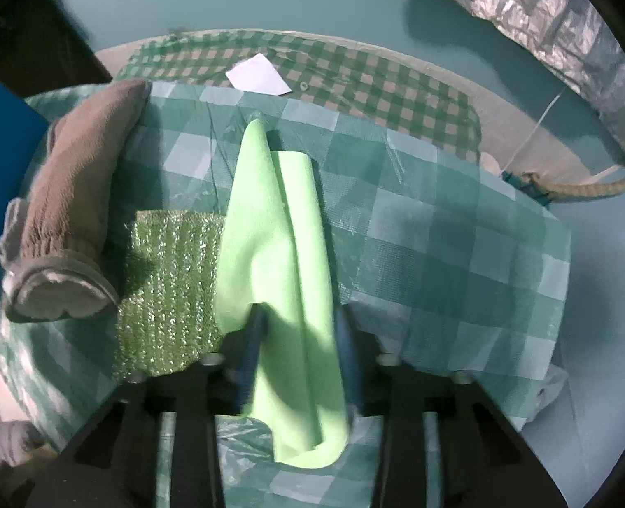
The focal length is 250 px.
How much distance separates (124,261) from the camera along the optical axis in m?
0.126

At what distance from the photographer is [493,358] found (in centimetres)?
12.1

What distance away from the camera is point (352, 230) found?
0.132 meters

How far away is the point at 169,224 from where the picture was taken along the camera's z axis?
0.115m

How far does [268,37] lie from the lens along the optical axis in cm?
50.0

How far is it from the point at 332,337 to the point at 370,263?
43 mm

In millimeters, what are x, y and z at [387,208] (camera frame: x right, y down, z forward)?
(42, -25, 134)

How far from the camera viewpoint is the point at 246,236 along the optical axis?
115mm

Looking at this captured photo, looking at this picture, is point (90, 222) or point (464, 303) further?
point (464, 303)

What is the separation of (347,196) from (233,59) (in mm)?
684

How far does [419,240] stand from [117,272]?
0.182m

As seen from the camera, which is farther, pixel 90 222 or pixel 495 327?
pixel 495 327

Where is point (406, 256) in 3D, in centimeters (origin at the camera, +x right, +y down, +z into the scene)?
(5.0, 0.2, 13.0)

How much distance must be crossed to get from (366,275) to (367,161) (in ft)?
0.214

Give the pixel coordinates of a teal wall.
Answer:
[267,6]

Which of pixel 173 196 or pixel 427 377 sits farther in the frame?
pixel 173 196

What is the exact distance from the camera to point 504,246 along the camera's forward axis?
131 mm

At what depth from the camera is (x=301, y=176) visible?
0.424 feet
